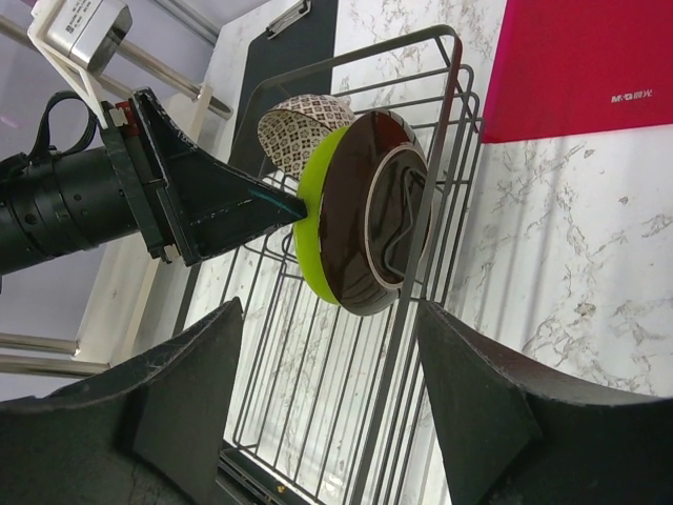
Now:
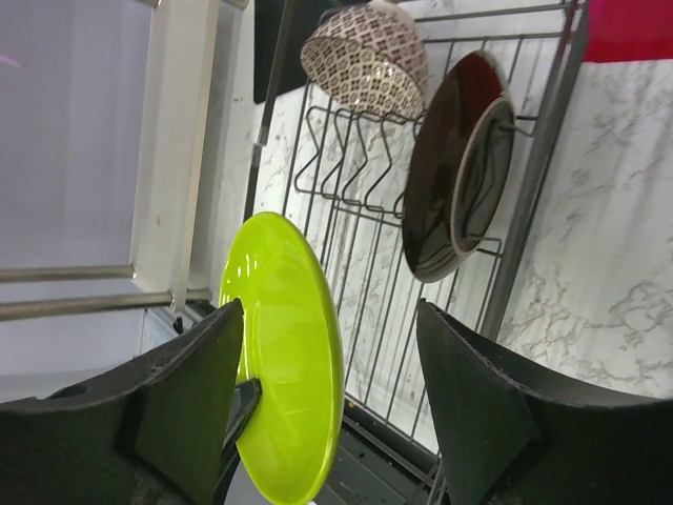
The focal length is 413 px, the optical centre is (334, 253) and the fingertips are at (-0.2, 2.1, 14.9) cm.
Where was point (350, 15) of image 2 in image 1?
[298, 98]
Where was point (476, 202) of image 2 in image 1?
[394, 238]
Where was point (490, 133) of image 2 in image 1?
[404, 176]
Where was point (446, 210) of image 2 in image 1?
[360, 238]
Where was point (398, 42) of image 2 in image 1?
[334, 117]
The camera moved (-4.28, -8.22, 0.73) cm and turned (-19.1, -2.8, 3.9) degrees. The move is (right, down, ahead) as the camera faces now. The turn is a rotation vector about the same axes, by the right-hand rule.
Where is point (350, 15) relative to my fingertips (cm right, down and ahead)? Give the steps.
Match in image 1: (298, 98)
Lens distortion: small
Without the rotation = (298, 98) rotated by (19.1, 2.8, -3.9) degrees = (295, -85)
Disparity in y = -85 - 15 = -100 px
Pixels from centre = -85 - 253 = -338 px
Depth = (focal length × move down - pixels from centre × move ahead) / disparity = (413 × (-8.22) - (-338) × 0.73) / (-100) = (-3394.86 - (-246.74)) / (-100) = -3148.12 / (-100) = 31.5 cm
Right of the camera ≈ 1.2 cm
Down from the camera ≈ -18.4 cm
Offset = (right, down, depth) - fingertips = (1.2, -18.4, 31.5) - (-0.2, 2.1, 14.9) = (1.4, -20.5, 16.6) cm
Is that point where the fingertips would close? no
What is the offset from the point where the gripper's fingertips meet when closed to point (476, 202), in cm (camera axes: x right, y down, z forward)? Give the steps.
Match in image 1: (394, 238)
Lens distortion: small
Without the rotation = (394, 238) rotated by (19.1, 2.8, -3.9) degrees = (414, 87)
Disparity in y = 87 - 202 = -115 px
Pixels from centre = 87 - 253 = -166 px
Depth = (focal length × move down - pixels from centre × move ahead) / disparity = (413 × (-8.22) - (-166) × 0.73) / (-115) = (-3394.86 - (-121.18)) / (-115) = -3273.68 / (-115) = 28.5 cm
Right of the camera = (x - centre x) × depth / focal length = (476 - 334) × 28.5 / 413 = 9.8 cm
Down from the camera = (y - centre y) × depth / focal length = (202 - 253) × 28.5 / 413 = -3.5 cm
Offset = (right, down, depth) - fingertips = (9.8, -3.5, 28.5) - (-0.2, 2.1, 14.9) = (10.0, -5.6, 13.6) cm
Is that point where the fingertips would close? no
